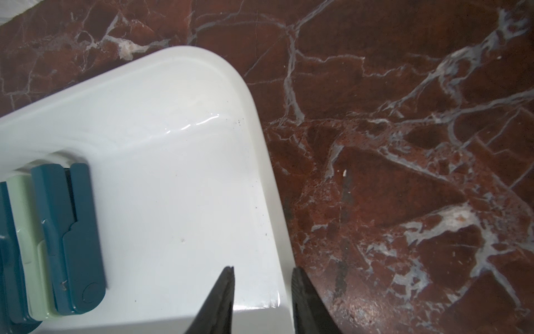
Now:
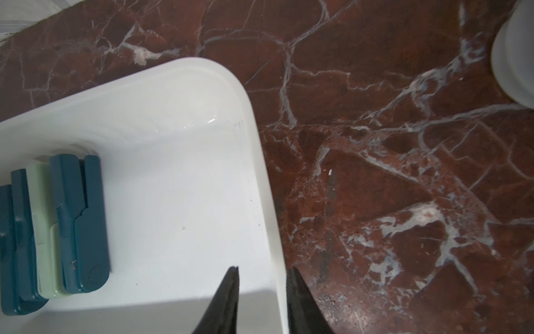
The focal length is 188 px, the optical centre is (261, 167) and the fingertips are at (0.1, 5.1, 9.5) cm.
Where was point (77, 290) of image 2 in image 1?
[70, 312]
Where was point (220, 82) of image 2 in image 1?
[215, 74]
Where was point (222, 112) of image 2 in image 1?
[219, 110]
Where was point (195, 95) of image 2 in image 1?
[188, 91]
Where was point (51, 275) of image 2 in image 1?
[42, 297]
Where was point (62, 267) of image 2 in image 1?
[53, 287]
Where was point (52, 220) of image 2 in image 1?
[38, 237]
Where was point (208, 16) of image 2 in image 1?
[198, 0]
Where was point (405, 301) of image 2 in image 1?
[434, 316]
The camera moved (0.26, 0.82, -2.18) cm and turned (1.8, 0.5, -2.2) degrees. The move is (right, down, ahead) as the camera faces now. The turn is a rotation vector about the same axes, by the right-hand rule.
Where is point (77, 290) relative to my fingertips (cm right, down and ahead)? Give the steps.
In image 1: (70, 312)
Lens distortion: small
Without the rotation = (70, 312) rotated by (-1.8, -0.5, 2.2) degrees = (56, 315)
Disparity in y = 315 - 290 = 25 px
Pixels from centre = 315 - 167 = 148 px
Depth = (focal length * move down - pixels from centre * move ahead) / disparity = (188 * 0.82 - 148 * (-2.18)) / 25 = (154.16 - (-322.64)) / 25 = 476.8 / 25 = 19.1 cm
Right of the camera: about -18.8 cm
Down from the camera: about 11.7 cm
Offset = (right, down, depth) - fingertips = (-18.8, 11.7, 19.1) - (0.1, 5.1, 9.5) = (-18.9, 6.6, 9.6) cm
Between the fingers? no
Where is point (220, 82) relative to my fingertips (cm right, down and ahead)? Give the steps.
In image 1: (215, 74)
Lens distortion: small
Without the rotation = (215, 74) rotated by (-1.8, -0.5, 2.2) degrees = (217, 79)
Disparity in x = 217 - 220 = -3 px, too small to triangulate
Estimated depth: about 13.9 cm
Right of the camera: about -3.0 cm
Down from the camera: about -5.9 cm
Offset = (right, down, depth) - fingertips = (-3.0, -5.9, 13.9) - (0.1, 5.1, 9.5) = (-3.1, -11.0, 4.4) cm
Between the fingers? no
